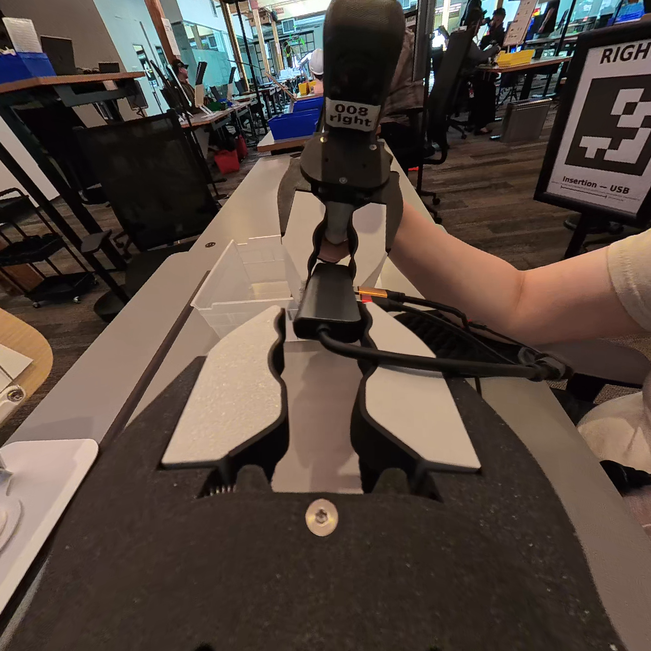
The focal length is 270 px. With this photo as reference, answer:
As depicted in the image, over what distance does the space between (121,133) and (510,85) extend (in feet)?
16.364

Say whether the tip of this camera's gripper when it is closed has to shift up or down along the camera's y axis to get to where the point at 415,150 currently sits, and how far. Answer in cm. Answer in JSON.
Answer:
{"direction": "up", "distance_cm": 119.0}

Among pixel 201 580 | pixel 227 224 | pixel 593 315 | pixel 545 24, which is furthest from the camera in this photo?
pixel 545 24

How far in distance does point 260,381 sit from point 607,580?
1.128ft

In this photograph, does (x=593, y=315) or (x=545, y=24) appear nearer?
(x=593, y=315)

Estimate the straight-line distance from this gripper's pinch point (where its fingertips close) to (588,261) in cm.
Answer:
34.4

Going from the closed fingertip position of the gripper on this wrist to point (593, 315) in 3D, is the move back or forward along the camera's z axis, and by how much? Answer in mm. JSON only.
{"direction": "forward", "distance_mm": 162}

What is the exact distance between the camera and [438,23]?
4.487 metres

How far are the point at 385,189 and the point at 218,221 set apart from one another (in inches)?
37.61

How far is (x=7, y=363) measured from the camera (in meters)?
0.280

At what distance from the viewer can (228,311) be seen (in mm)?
410

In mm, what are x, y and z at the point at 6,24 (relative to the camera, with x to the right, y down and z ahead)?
(-1588, -1499, 1360)

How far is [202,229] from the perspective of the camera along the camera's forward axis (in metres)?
1.497

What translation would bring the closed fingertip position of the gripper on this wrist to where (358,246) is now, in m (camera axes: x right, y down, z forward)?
(0.025, -0.050, 0.058)

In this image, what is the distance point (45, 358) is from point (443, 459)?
42.7cm

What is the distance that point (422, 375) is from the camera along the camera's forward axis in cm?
8.7

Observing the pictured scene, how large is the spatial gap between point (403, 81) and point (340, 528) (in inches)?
90.26

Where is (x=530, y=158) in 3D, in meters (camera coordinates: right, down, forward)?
(2.218, -1.811, 2.955)

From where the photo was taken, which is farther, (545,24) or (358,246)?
(545,24)

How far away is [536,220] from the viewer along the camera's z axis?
2.016 meters

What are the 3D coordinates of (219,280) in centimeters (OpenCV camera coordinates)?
(-18.9, -8.0, 48.7)

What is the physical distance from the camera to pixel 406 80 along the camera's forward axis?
66.00 inches

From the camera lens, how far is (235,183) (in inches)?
149.87

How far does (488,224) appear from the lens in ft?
6.792

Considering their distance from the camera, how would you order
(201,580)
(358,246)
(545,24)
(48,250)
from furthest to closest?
(545,24) > (48,250) > (358,246) > (201,580)

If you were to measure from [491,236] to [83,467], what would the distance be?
2.336m

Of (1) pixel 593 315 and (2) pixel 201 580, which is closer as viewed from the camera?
(2) pixel 201 580
